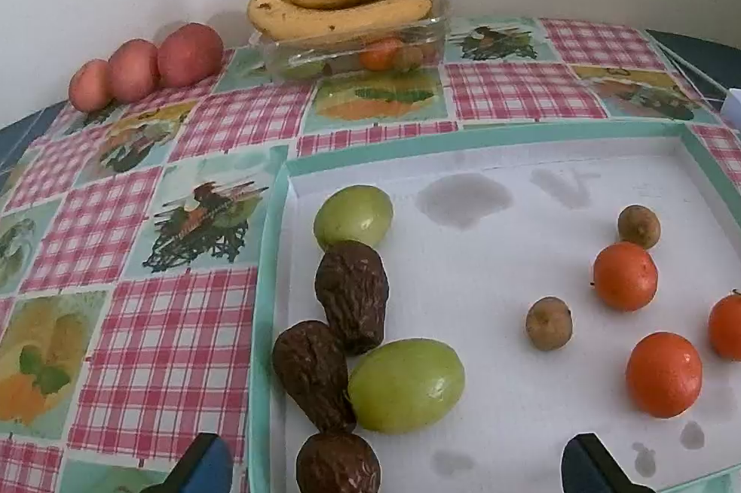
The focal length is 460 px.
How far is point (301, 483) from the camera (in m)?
0.180
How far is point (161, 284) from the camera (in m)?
0.282
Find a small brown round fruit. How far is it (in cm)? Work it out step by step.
Pixel: (548, 321)
Edges: (549, 296), (549, 350)
Size in pixels = 350 − 296 = 54 px
Physical size ≈ 2.6 cm
Depth = focal length × physical size ÷ size in pixels = 460 × 2.6 ÷ 54 = 22.1 cm
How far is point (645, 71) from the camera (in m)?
0.381
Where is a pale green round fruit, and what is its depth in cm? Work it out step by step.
Pixel: (405, 382)
Edges: (351, 402), (463, 366)
Size in pixels = √((463 − 351)² + (402 − 366)²) = 118 px
Physical size ≈ 4.9 cm
Depth = focal length × physical size ÷ size in pixels = 460 × 4.9 ÷ 118 = 19.1 cm
